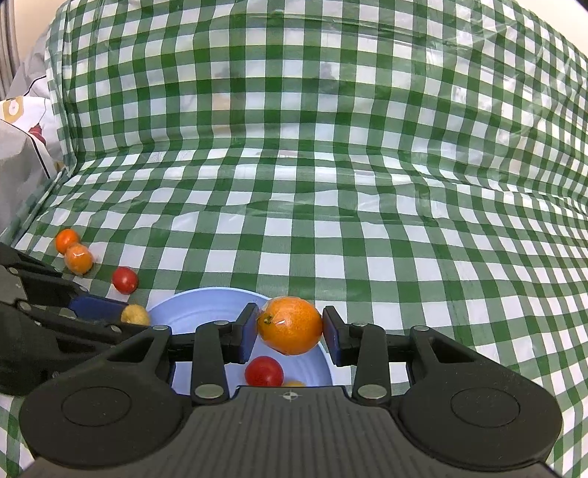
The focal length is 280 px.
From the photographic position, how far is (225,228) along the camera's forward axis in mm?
344

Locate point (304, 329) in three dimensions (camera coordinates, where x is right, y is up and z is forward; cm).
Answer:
(0.5, -4.4, 12.9)

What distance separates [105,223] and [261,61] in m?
0.356

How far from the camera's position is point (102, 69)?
363 mm

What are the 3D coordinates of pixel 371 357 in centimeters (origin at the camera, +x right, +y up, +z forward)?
(2.3, -3.5, 7.3)

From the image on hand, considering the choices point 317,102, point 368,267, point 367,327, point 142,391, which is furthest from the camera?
point 317,102

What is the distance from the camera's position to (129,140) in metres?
0.458

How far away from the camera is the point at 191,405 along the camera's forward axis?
0.168 feet

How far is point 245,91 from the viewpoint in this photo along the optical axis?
1.390ft

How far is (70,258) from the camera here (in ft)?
0.860

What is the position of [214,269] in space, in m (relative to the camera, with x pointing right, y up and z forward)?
(-0.089, -0.034, 0.300)

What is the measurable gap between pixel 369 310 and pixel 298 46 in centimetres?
41.3

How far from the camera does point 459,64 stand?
362 mm

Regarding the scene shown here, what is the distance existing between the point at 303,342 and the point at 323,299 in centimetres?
15.7

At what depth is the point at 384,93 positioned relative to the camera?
414mm

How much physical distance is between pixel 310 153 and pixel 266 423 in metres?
0.460

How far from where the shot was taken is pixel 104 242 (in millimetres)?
317

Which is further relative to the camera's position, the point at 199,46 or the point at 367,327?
the point at 199,46

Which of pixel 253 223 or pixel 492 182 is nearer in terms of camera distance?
pixel 253 223

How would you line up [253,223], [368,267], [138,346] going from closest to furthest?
[138,346]
[368,267]
[253,223]

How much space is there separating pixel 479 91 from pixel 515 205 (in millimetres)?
230

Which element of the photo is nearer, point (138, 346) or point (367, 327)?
point (138, 346)

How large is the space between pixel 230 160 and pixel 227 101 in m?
0.110
